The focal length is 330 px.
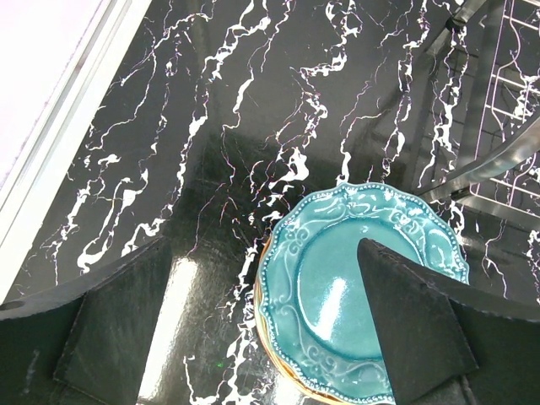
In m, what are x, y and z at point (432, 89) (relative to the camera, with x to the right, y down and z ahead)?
(0.204, -0.148, 0.413)

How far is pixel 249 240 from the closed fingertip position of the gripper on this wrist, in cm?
20.7

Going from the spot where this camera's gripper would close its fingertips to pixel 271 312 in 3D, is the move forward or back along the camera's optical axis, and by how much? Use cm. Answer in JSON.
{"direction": "forward", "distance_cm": 14.8}

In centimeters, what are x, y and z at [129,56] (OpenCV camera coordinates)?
(-16.8, -17.8, 38.8)

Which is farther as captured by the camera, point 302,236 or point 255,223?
point 255,223

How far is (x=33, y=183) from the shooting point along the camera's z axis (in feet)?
1.148

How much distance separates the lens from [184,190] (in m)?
0.359

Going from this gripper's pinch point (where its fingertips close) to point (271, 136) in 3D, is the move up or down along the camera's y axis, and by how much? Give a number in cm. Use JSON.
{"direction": "up", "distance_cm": 9.9}

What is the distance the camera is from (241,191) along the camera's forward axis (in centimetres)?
36.4

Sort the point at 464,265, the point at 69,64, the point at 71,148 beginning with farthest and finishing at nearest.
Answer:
the point at 69,64
the point at 71,148
the point at 464,265

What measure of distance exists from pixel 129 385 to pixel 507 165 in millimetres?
287

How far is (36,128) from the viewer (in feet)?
1.200

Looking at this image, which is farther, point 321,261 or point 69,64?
point 69,64

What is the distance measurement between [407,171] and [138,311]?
0.352 metres

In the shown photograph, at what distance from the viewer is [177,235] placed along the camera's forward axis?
34.9cm

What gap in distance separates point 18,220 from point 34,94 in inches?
5.81

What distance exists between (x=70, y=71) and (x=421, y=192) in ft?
1.395

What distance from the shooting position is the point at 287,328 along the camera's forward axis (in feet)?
0.983

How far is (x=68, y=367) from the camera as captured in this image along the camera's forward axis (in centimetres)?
7.3

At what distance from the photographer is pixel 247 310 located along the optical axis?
0.339 metres

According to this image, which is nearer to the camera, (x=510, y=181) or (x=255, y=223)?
(x=255, y=223)

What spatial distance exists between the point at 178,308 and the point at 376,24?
1.388 feet

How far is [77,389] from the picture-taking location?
0.254ft

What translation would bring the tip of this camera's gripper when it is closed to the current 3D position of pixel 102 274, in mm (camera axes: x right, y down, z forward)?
(-49, 1, -51)

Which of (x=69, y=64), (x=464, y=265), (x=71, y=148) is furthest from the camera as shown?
(x=69, y=64)

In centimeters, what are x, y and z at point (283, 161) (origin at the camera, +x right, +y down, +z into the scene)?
(1.4, -5.0, 37.6)

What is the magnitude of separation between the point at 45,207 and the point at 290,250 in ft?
0.860
